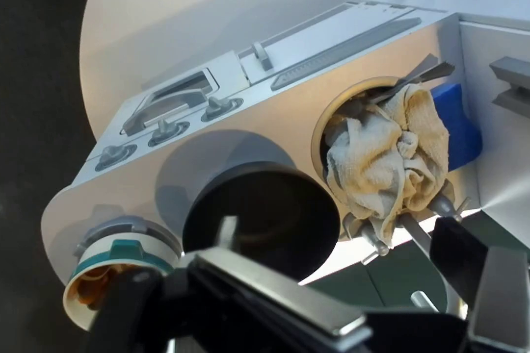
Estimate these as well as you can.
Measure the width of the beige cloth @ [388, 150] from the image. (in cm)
Just about 15.5 cm.

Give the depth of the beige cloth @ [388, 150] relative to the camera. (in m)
It's 0.437 m away.

